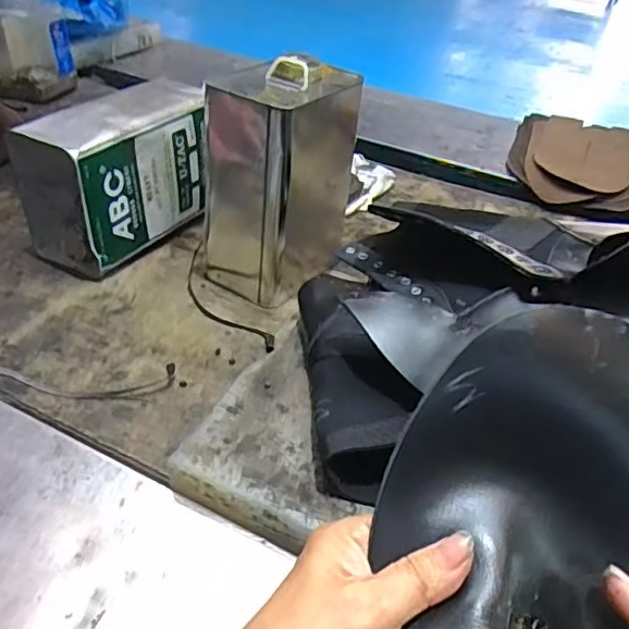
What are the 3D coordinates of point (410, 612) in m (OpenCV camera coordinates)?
(0.035, 0.108, 0.226)

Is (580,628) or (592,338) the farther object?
(592,338)

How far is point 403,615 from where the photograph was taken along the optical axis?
224 mm

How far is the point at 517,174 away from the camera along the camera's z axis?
102.1 cm

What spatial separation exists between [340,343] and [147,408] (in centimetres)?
18.8

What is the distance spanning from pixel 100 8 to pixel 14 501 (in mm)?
1063

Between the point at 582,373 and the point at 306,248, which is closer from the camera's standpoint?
the point at 582,373

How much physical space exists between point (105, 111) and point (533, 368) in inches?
22.85

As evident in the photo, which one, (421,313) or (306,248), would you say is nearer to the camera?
(421,313)

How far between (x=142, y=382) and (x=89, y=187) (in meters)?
0.212

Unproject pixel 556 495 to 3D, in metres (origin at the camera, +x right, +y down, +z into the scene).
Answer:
(0.101, 0.075, 0.258)

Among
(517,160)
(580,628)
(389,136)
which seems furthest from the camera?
(389,136)

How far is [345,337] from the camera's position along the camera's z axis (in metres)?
0.533

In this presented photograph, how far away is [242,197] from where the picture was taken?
0.697m

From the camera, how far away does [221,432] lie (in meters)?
0.490

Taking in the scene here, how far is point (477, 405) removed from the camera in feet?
0.859

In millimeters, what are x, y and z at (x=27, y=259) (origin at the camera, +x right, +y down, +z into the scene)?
(-337, -65, 729)

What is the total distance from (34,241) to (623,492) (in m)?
0.671

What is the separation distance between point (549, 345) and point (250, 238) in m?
0.506

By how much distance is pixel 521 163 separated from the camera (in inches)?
41.06

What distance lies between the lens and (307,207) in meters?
0.681

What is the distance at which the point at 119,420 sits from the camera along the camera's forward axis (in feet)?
1.810

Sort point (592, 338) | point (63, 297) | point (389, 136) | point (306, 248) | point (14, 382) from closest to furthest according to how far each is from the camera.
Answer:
point (592, 338) → point (14, 382) → point (63, 297) → point (306, 248) → point (389, 136)
